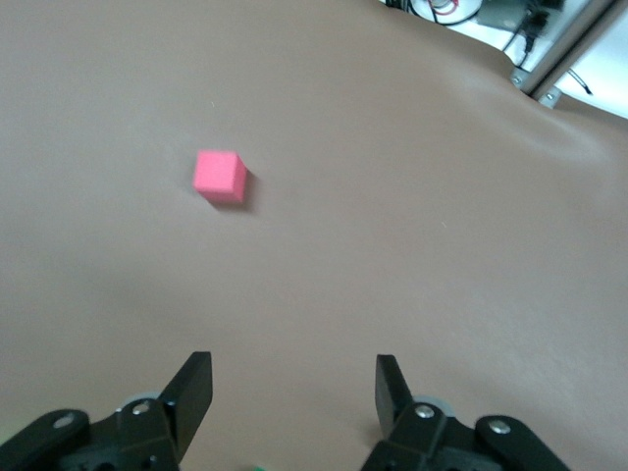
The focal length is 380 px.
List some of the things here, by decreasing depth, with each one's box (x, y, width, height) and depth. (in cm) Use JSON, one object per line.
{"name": "pink cube", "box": [193, 150, 54, 53], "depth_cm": 55.7}
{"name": "metal bar", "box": [520, 0, 108, 100], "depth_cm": 43.7}

